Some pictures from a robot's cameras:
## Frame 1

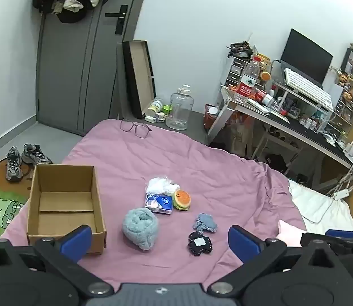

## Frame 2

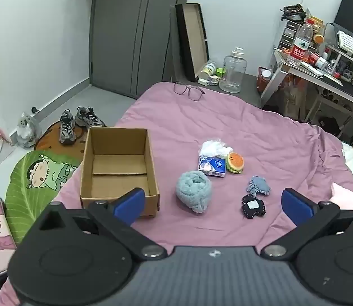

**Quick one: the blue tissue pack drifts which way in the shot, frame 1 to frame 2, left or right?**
right

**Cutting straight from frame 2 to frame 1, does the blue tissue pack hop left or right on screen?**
left

